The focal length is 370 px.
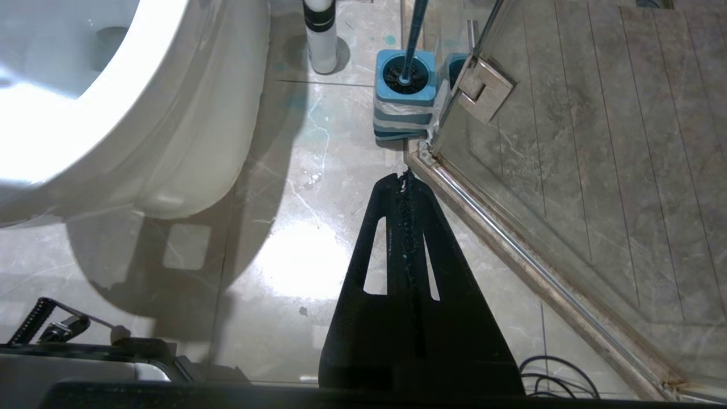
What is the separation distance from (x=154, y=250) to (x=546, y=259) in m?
0.69

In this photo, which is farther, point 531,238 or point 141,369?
point 531,238

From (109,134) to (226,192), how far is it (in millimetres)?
425

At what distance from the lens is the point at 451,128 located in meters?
0.56

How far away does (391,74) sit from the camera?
57.8cm

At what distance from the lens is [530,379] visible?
58.2cm

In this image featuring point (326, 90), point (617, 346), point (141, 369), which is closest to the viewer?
point (141, 369)

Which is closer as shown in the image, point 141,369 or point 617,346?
point 141,369

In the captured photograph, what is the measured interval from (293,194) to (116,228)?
33.2 centimetres

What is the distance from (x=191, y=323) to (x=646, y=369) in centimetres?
73.7

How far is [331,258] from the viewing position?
65.5cm

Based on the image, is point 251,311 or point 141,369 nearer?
point 141,369

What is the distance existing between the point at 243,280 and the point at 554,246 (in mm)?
528

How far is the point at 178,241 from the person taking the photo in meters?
0.67

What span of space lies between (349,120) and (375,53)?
174 mm

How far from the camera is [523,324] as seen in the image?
61.4 centimetres

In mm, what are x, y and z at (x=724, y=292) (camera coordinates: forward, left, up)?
(417, -419, -103)

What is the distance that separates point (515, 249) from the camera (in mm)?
612

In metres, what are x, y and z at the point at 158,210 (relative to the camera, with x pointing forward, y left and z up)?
(0.628, 0.354, -0.011)

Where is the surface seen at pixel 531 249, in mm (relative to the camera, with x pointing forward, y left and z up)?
(607, -281, -75)

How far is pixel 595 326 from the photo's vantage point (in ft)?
1.89

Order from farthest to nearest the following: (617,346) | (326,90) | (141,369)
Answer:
(326,90) → (617,346) → (141,369)

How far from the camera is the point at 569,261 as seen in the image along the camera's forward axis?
1.933 feet
